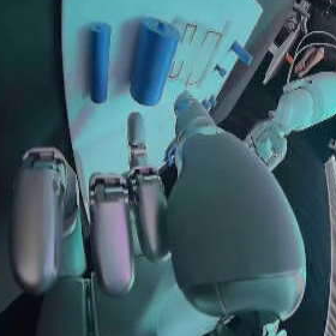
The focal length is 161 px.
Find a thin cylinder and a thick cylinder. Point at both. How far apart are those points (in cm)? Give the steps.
Thin cylinder: at (99, 60), depth ≈ 9.7 cm
Thick cylinder: at (154, 58), depth ≈ 11.9 cm
Difference across the image ≈ 3.6 cm
Depth difference = 11.9 − 9.7 = 2.2 cm
Distance = √(difference across the image² + depth difference²) = √(3.6² + 2.2²) = 4.2 cm
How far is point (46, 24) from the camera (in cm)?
6.7
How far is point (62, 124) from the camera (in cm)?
12.4
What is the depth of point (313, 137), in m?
2.084
